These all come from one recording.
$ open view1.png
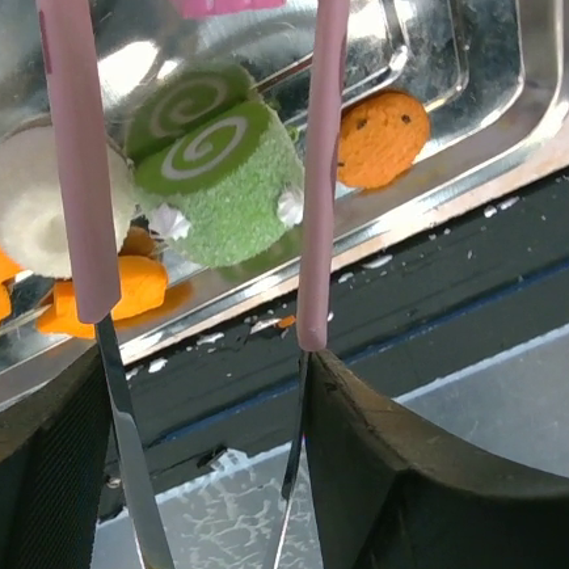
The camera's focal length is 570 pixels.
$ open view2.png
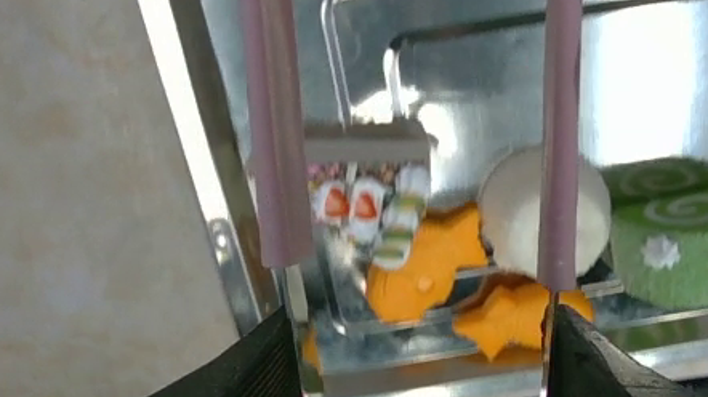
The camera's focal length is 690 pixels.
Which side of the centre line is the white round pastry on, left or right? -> right
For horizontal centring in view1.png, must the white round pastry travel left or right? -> right
